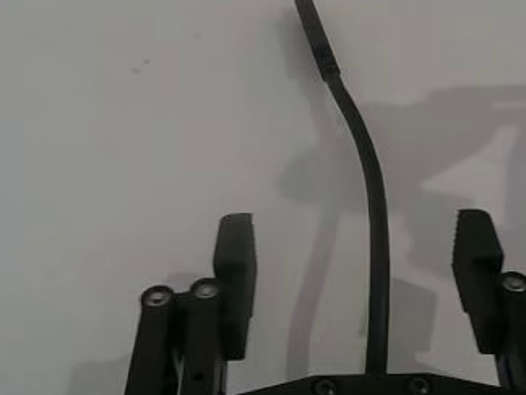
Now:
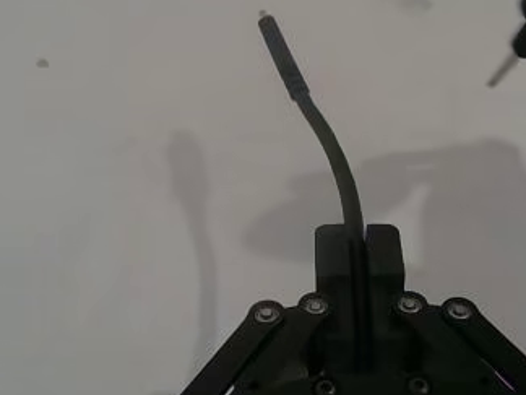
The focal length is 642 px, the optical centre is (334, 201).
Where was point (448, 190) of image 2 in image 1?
out of view
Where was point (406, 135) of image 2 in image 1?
[490, 68]
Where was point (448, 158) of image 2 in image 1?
out of view
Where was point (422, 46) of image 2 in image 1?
out of view
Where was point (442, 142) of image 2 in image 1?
out of view
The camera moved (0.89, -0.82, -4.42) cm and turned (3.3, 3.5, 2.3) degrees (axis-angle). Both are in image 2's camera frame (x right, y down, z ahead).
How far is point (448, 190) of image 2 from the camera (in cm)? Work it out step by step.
Match in image 1: out of view, so can't triangulate
Estimated depth ≈ 27.5 cm
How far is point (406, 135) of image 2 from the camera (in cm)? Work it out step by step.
Match in image 1: (490, 68)
Lens distortion: small
Corrected for the turn = (490, 68) rotated by (-3.3, -3.5, -2.3) degrees = (443, 102)
Disparity in x = 443 − 406 = 37 px
Pixels from centre = 443 − 334 = 109 px
Depth = (focal length × move right − pixels from centre × move ahead) ÷ disparity = (642 × 0.89 − 109 × (-4.42)) ÷ 37 = (571.38 − (-481.78)) ÷ 37 = 1053.16 ÷ 37 = 28.5 cm
